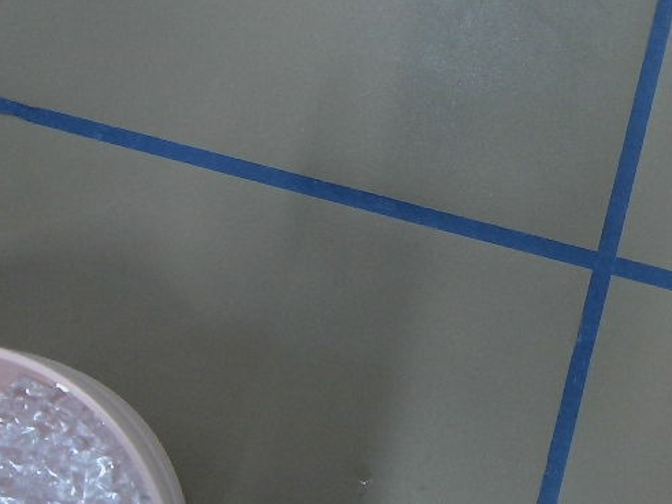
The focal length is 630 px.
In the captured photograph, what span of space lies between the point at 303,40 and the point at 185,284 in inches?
6.04

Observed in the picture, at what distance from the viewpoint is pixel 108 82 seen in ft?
1.207

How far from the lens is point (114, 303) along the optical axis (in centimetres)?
35.8

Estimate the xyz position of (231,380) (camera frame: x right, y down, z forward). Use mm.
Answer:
(-56, 69, 349)

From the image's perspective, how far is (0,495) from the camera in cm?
31.4

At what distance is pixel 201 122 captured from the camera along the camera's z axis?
36.1cm

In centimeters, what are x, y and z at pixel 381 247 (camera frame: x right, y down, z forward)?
(2.5, -0.3, 34.8)

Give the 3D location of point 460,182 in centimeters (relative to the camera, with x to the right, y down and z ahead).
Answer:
(6.9, -3.8, 34.6)

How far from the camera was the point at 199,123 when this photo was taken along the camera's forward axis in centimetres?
36.2

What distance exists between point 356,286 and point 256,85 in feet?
0.421

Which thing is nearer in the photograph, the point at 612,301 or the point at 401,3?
the point at 612,301

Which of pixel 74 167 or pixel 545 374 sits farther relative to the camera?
pixel 74 167

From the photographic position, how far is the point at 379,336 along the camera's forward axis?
1.129 feet

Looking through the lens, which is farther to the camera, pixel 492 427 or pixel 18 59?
pixel 18 59

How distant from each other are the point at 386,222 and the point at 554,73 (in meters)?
0.126

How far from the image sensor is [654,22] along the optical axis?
13.51 inches

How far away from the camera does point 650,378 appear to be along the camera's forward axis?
1.082ft

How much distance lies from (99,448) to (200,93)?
0.639ft

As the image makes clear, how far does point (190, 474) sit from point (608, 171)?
0.279 meters

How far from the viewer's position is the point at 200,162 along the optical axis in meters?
0.360

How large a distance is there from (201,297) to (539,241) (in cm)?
18.8
